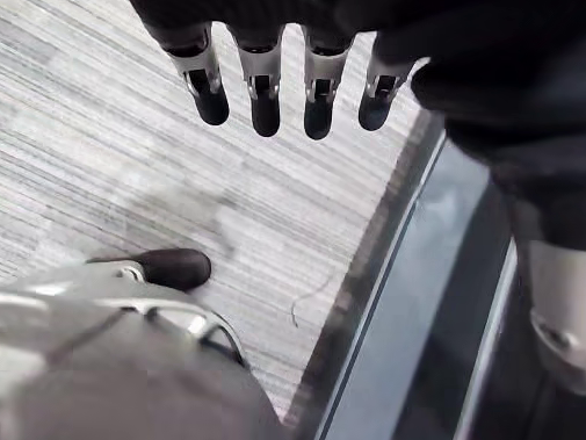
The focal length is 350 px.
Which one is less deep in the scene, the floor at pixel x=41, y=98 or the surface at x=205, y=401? surface at x=205, y=401
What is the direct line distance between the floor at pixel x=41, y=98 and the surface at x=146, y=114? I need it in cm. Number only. 14.4
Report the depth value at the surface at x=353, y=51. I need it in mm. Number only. 675
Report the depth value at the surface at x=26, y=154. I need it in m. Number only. 0.527
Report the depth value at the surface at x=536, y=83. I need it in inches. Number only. 2.1
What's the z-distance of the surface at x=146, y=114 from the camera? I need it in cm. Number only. 56.9
